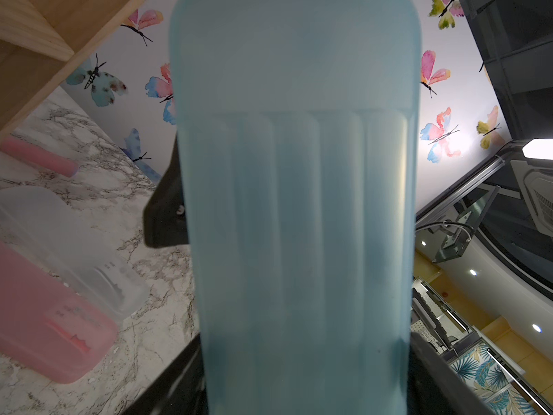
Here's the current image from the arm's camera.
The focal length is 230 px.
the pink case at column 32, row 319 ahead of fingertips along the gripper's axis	11.3 cm
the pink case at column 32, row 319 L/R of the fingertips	Left
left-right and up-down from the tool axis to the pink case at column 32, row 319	29.6 cm left; 12.1 cm down
